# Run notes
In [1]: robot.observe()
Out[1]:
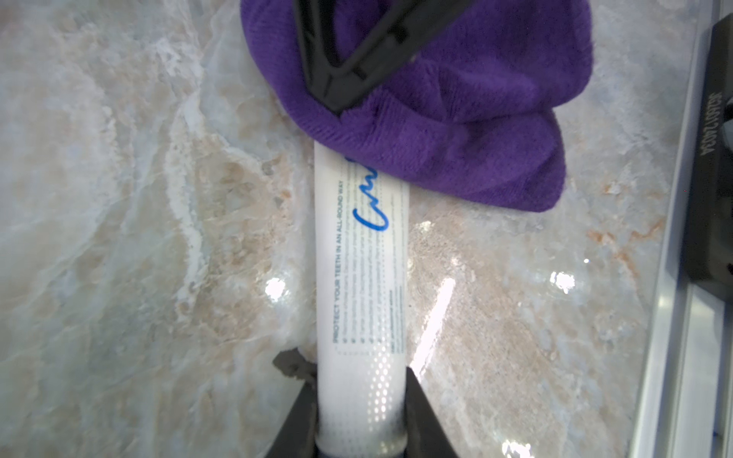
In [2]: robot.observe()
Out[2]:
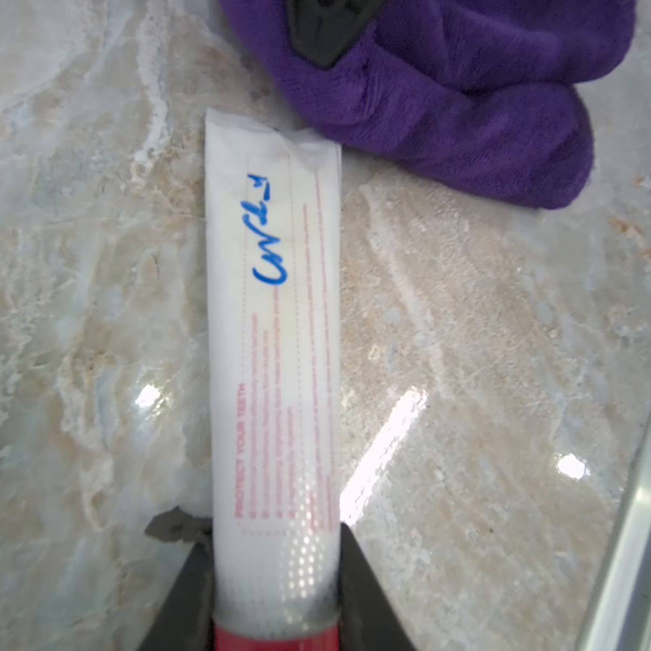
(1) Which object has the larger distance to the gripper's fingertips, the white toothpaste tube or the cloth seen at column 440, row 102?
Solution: cloth
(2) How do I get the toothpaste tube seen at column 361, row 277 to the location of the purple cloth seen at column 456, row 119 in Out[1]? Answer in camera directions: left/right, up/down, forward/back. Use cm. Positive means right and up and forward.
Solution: 3.9, 5.8, 1.7
